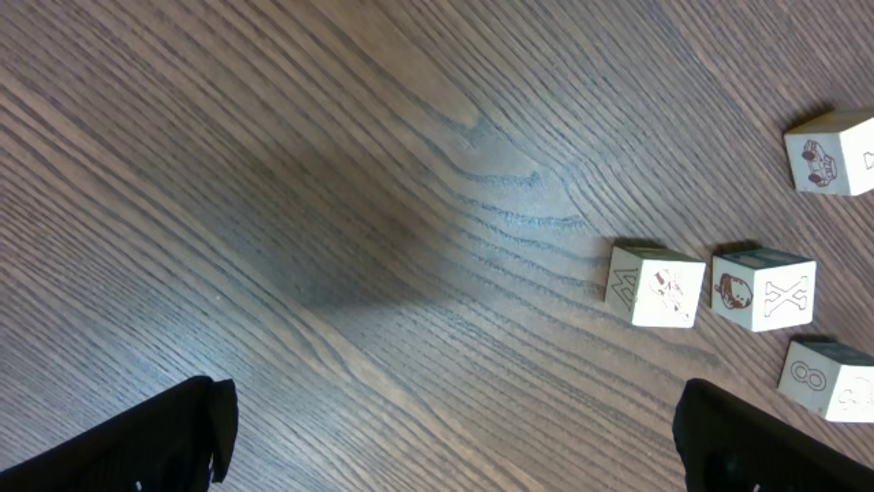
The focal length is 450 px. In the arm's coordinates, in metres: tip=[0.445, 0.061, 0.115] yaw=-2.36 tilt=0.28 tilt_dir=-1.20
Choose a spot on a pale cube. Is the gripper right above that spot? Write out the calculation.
Pale cube: at (829, 144)
Where the gripper would land: (408, 267)
Gap right in the image ≈ 0.184 m
Gap up in the image ≈ 0.059 m
Image right, in the arm's axes = (cos(yaw), sin(yaw)) = (cos(-2.36), sin(-2.36)) = (-0.710, -0.704)
Image up, in the arm's axes = (-sin(yaw), cos(yaw)) = (0.704, -0.710)
Move = gap right × image right + gap up × image up = 0.184 × (-0.710, -0.704) + 0.059 × (0.704, -0.710) = (-0.089, -0.171) m
New position = tip + move = (0.445, 0.061) + (-0.089, -0.171) = (0.356, -0.110) m
Distance to move = √((-0.089)² + (-0.171)²) = 0.193 m
Lined up (within 0.02 m)? 0.193 ≥ 0.02, so no
